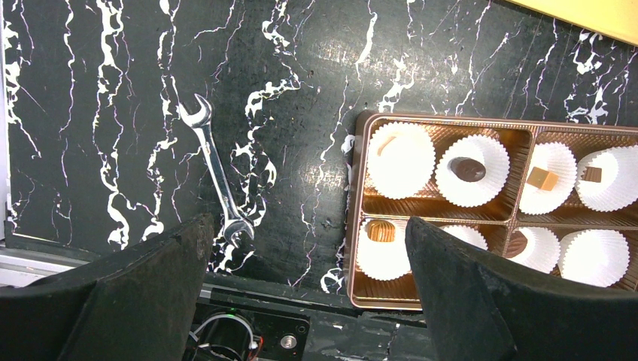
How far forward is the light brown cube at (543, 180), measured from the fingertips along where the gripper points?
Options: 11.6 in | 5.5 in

5.5 in

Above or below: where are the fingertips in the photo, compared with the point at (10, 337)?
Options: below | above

above

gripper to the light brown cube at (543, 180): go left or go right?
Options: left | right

right

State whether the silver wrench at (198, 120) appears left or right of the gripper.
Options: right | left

left

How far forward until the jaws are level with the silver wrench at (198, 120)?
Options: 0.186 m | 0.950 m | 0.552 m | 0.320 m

0.186 m

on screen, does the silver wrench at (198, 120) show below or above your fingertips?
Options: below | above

above

